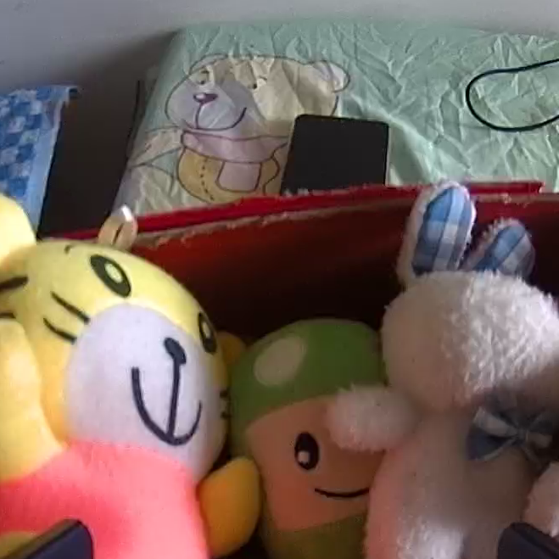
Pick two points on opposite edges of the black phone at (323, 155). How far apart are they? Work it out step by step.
Physical size: about 7.1 cm
Endpoints: (288, 154), (387, 159)
Apparent size = sqrt((387 - 288)^2 + (159 - 154)^2) = 99 px
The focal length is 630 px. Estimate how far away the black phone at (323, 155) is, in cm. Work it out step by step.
Distance from the camera = focal length * physical size / apparent size = 630 * 7.1 / 99 = 45.2 cm
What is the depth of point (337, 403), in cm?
21.4
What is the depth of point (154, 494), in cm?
19.2
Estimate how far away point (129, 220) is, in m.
0.23
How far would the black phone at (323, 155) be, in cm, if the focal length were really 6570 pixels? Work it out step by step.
Distance from the camera = focal length * physical size / apparent size = 6570 * 7.1 / 99 = 471.2 cm
